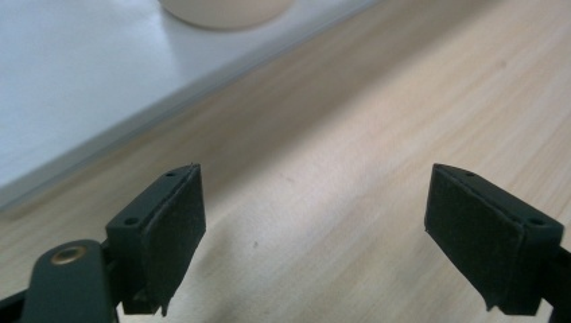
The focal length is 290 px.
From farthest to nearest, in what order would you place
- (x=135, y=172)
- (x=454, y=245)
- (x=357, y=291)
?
(x=135, y=172) → (x=357, y=291) → (x=454, y=245)

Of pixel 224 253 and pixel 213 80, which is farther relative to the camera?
pixel 213 80

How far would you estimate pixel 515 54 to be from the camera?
0.18 meters

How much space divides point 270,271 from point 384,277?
4.4cm

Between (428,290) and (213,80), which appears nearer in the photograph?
(428,290)

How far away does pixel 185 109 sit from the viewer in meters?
0.15

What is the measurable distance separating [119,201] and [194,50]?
8.2 cm

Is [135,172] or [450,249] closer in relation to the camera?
[450,249]

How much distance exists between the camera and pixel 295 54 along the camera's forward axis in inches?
6.69

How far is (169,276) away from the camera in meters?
0.07

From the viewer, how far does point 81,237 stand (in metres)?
0.12

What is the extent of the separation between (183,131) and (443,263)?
128 millimetres

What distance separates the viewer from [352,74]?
0.540ft

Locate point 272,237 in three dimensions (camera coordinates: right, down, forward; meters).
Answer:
(-0.005, 0.031, 0.118)

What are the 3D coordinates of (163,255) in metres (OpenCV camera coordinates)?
(-0.029, 0.022, 0.069)

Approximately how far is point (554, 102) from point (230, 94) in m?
0.18

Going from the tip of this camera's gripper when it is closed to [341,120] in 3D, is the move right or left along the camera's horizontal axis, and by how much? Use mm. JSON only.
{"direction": "right", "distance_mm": 19}

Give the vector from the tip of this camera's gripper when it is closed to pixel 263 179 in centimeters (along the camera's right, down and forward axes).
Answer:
(-2.0, 0.1, 1.7)

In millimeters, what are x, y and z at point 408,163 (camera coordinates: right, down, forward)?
(58, 1, 138)

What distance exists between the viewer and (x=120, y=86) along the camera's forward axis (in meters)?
0.14

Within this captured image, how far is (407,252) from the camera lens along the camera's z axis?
0.12 meters

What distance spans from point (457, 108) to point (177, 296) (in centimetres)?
16.1

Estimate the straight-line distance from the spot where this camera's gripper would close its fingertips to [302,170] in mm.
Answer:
20

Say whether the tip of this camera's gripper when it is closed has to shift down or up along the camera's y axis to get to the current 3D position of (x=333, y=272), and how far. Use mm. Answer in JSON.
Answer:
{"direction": "down", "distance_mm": 35}

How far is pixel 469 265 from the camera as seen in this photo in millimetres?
77

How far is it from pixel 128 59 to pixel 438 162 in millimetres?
159

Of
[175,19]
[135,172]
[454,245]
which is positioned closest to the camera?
[454,245]
